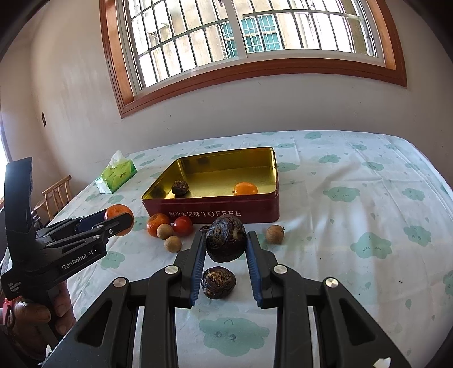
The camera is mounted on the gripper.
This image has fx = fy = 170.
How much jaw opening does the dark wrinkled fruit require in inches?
1.1 inches
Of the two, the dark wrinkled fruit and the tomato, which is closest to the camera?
the dark wrinkled fruit
